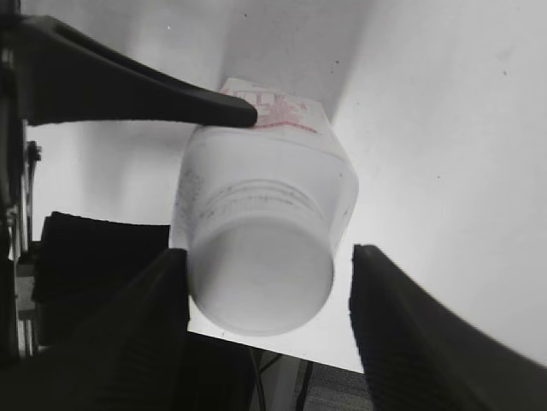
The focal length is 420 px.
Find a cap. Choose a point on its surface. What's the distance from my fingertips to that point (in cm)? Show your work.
Where the fingertips would meet: pixel (271, 278), depth: about 12.1 cm
Cap: pixel (261, 275), depth: about 10.7 cm
Forward = object depth - fingertip depth = 10.7 - 12.1 = -1.4 cm
Right of the fingertips: about -0.2 cm
Down from the fingertips: about -0.4 cm
Distance = sqrt(forward^2 + right^2 + down^2) = sqrt((-1.4)^2 + (-0.2)^2 + (-0.4)^2) = 1.5 cm
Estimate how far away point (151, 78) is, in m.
0.123
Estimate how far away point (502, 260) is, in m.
0.254
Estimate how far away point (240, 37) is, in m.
0.206
